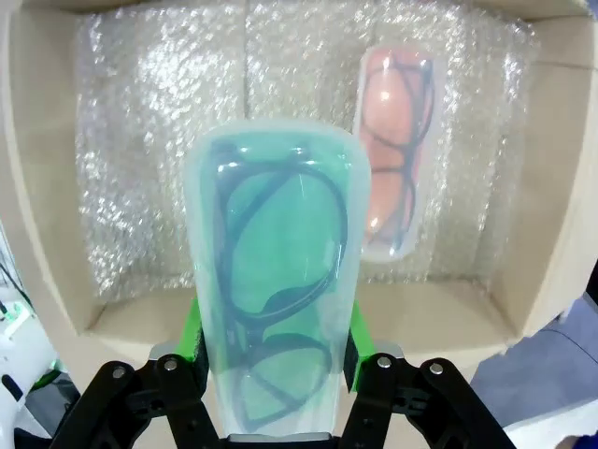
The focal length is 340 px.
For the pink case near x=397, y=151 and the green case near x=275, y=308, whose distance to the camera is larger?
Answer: the pink case
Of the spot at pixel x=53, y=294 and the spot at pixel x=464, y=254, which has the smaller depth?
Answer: the spot at pixel x=53, y=294
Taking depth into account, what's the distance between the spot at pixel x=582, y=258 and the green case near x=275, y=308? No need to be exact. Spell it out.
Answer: nine inches
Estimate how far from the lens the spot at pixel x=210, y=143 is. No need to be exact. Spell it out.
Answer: four inches
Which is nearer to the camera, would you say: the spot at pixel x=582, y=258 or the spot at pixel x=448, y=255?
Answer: the spot at pixel x=582, y=258
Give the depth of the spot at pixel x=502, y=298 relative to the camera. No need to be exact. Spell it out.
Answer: ten inches
